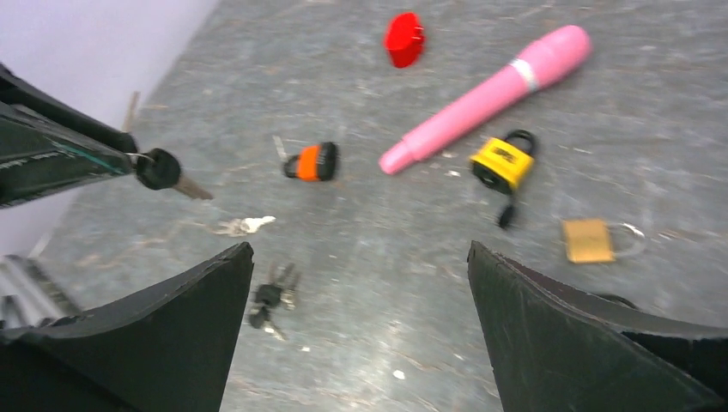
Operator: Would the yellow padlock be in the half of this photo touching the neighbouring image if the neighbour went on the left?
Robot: no
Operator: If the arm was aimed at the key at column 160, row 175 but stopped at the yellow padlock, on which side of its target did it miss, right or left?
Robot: right
